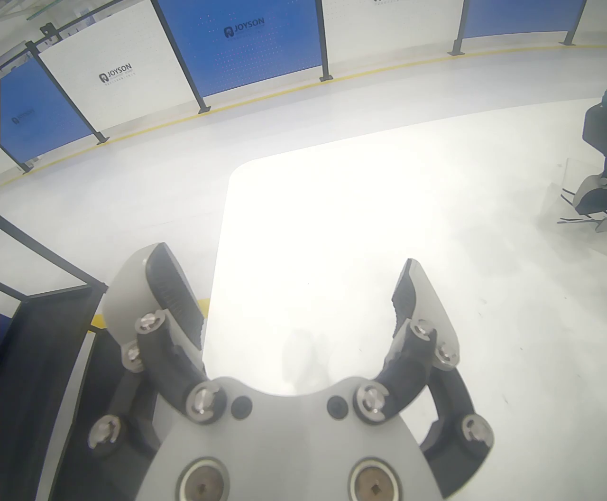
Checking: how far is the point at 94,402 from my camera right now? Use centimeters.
79
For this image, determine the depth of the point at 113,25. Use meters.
1.93
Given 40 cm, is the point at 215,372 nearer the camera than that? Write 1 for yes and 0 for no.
1
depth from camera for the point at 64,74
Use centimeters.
218
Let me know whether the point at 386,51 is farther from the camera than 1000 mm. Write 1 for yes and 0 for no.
1
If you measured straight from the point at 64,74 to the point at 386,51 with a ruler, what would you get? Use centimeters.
353
